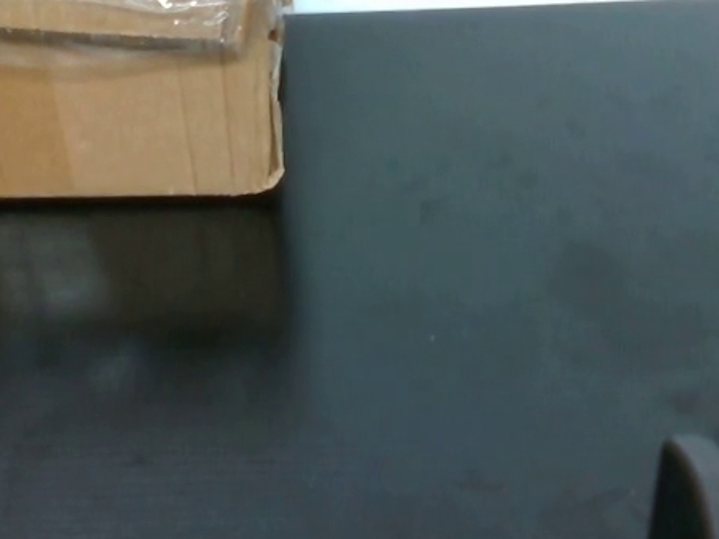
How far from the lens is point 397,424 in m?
0.359

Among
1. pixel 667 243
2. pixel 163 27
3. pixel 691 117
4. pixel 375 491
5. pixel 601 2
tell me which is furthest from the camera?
pixel 601 2

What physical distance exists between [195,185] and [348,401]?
0.147m

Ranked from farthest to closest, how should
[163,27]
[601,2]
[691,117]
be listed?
1. [601,2]
2. [691,117]
3. [163,27]

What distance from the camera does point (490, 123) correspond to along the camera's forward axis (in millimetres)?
517

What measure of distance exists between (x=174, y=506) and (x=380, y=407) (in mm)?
84

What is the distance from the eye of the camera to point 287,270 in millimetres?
423

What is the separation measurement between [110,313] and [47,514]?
0.321 feet

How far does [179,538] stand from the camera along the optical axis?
32.0cm

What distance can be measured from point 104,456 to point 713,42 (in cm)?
44.4

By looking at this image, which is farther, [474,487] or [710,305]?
[710,305]

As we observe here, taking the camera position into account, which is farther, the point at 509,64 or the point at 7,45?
the point at 509,64

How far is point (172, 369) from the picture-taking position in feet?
1.235

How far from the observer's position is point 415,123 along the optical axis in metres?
0.515

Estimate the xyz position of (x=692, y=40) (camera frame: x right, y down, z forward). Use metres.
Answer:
(0.203, -0.140, 0.594)

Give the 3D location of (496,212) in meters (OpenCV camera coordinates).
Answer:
(0.065, -0.027, 0.458)

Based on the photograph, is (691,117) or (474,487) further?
(691,117)

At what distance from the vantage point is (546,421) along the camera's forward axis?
1.190 feet

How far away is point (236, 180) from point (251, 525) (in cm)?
18.6

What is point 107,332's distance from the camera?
1.284 feet

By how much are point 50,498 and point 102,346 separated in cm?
7.2

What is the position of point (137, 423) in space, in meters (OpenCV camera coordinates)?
(-0.081, 0.057, 0.356)

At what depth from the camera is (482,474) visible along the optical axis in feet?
1.127
